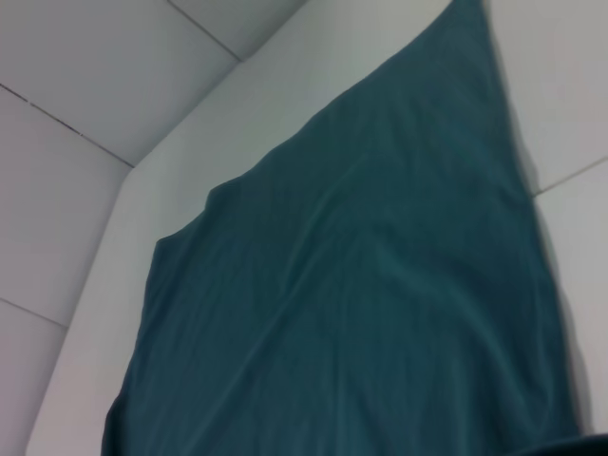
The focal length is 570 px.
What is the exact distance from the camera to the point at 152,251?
2.735ft

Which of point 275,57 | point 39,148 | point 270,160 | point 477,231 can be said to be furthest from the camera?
point 39,148

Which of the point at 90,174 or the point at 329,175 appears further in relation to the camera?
the point at 90,174

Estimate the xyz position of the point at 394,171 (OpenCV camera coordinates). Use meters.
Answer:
(0.070, -0.047, 0.470)

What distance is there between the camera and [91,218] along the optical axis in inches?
43.08

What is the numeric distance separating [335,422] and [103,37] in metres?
0.806

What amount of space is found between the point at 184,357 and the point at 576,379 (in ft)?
1.336

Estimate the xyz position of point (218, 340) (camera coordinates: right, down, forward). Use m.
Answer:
(-0.087, 0.107, 0.553)

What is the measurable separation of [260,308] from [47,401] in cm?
51.6

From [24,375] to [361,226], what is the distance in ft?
2.250

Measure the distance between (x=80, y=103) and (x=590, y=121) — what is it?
3.122 feet

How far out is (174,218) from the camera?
2.732 feet

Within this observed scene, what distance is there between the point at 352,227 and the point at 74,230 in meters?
0.747

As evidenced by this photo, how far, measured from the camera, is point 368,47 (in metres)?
0.625

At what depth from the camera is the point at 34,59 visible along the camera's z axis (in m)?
1.004

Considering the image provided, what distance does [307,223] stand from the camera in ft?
1.743

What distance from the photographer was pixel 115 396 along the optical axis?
26.89 inches

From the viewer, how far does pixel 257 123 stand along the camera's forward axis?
30.14 inches

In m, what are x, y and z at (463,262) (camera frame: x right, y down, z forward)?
(0.097, 0.021, 0.363)

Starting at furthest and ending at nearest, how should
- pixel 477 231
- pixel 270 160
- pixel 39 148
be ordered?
pixel 39 148 → pixel 270 160 → pixel 477 231

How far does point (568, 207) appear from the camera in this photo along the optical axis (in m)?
0.326

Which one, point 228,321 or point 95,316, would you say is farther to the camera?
point 95,316

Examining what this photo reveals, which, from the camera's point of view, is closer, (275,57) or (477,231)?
(477,231)
